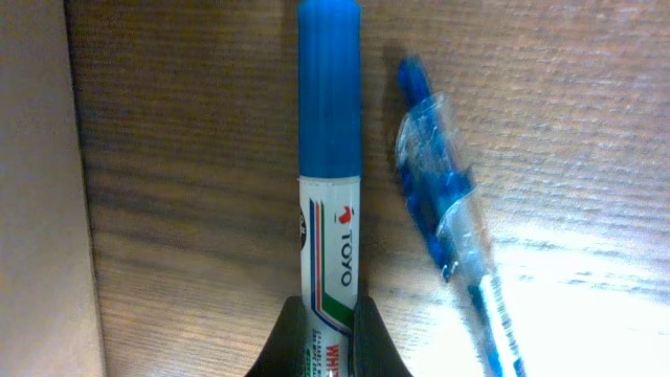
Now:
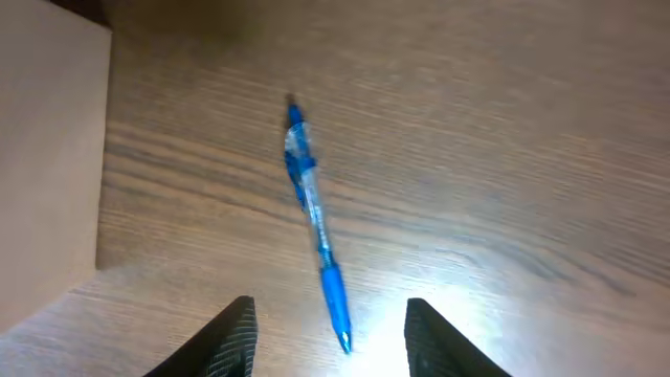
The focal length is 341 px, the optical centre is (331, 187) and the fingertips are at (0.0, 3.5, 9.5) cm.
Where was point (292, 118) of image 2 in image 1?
[410, 87]
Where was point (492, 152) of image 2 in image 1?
out of view
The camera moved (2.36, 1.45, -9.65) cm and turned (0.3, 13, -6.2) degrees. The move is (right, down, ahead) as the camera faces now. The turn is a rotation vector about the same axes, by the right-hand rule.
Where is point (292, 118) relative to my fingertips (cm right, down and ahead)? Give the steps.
Match in image 1: (410, 87)
Lens distortion: small
Corrected for the turn = (410, 87) rotated by (-0.3, -13, 6.2) degrees = (341, 97)
Parallax in x = 341 - 292 = 49 px
Pixels from centre = 341 - 331 = 10 px
Depth = (focal length × move right - pixels from centre × move ahead) / parallax = (341 × 2.36 - 10 × (-9.65)) / 49 = (804.76 - (-96.5)) / 49 = 901.26 / 49 = 18.4 cm
Right of the camera = (x - centre x) × depth / focal length = (292 - 331) × 18.4 / 341 = -2.1 cm
Down from the camera = (y - centre y) × depth / focal length = (118 - 187) × 18.4 / 341 = -3.7 cm
Offset = (right, down, depth) - fingertips = (-2.1, -3.7, 18.4) - (0.0, 3.5, 9.5) = (-2.1, -7.2, 8.9) cm
Between the fingers? no
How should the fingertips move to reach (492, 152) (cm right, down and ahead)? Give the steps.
Match in image 1: out of view, so can't triangulate
Estimated depth ≈ 18.7 cm
Right of the camera = (x - centre x) × depth / focal length = (492 - 331) × 18.7 / 341 = 8.8 cm
Down from the camera = (y - centre y) × depth / focal length = (152 - 187) × 18.7 / 341 = -1.9 cm
Offset = (right, down, depth) - fingertips = (8.8, -1.9, 18.7) - (0.0, 3.5, 9.5) = (8.8, -5.4, 9.2) cm
Between the fingers? no
